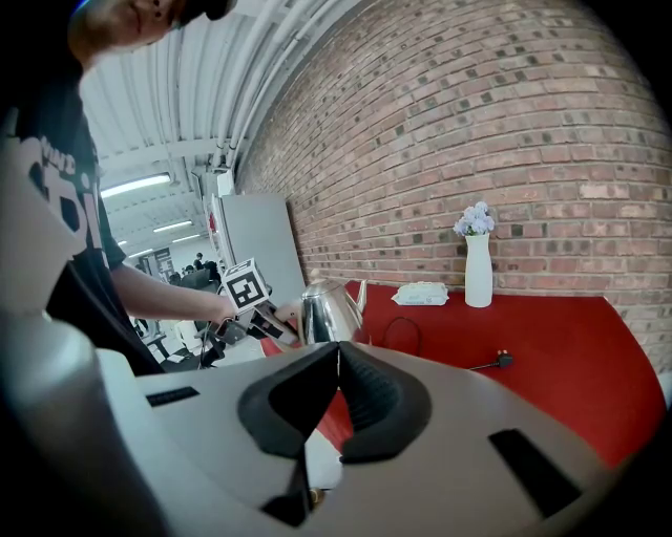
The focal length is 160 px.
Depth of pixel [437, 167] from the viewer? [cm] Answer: 48.6
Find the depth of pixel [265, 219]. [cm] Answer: 113.1
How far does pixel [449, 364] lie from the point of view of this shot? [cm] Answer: 27.5
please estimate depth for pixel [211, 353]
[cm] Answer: 87.0
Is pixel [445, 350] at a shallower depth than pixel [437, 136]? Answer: Yes
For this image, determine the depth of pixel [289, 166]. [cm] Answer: 117.1
